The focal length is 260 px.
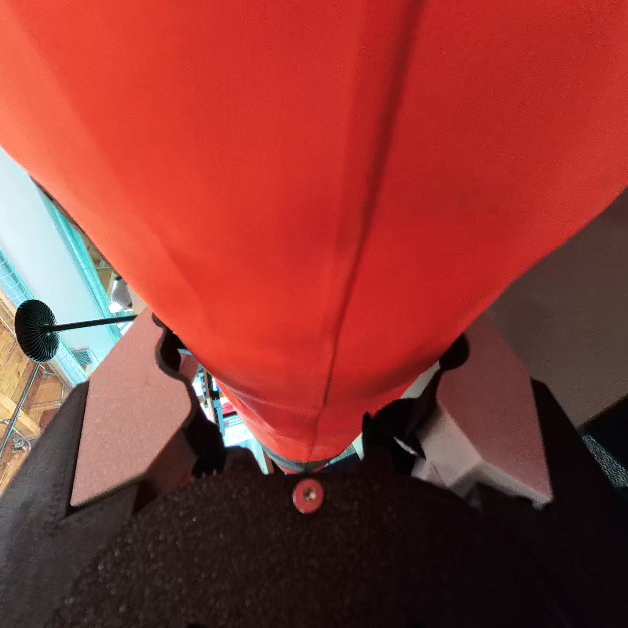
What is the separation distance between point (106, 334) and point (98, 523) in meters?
5.558

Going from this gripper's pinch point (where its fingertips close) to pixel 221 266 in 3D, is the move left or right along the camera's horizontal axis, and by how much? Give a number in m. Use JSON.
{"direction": "left", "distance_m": 0.018}

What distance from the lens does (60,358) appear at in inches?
131.73

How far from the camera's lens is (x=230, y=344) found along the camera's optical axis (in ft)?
0.242

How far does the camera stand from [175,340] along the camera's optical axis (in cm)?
10.1

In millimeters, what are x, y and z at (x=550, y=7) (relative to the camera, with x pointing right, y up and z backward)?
(27, 35, -30)

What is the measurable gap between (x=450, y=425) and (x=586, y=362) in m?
0.174

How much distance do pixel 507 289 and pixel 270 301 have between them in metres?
0.220

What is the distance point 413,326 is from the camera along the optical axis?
6.5 centimetres

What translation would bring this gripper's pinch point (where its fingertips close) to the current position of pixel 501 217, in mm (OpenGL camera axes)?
(33, 2, 107)

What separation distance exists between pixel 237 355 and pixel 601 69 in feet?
0.279

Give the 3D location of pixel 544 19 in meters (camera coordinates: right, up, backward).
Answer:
(0.027, 0.034, -0.030)

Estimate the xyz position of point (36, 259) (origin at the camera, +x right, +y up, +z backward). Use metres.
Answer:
(-3.338, 0.660, -3.173)

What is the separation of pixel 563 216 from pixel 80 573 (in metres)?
0.102

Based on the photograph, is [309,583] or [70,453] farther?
[70,453]

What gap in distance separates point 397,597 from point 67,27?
0.086 m

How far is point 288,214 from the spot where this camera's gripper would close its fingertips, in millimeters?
108

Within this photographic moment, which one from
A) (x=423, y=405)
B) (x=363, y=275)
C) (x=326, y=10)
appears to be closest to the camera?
(x=326, y=10)

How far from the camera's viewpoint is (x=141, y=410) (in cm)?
7.0

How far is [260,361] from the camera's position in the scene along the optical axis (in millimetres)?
77

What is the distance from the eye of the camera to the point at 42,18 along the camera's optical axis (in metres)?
0.030

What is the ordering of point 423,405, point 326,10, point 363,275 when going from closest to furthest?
point 326,10, point 363,275, point 423,405

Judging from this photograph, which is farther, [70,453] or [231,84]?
[70,453]

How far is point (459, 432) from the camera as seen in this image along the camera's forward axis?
6.4 cm

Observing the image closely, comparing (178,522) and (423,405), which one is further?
(423,405)

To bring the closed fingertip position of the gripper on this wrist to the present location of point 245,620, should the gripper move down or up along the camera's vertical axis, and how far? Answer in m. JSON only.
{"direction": "down", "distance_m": 0.058}

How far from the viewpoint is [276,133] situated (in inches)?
1.44
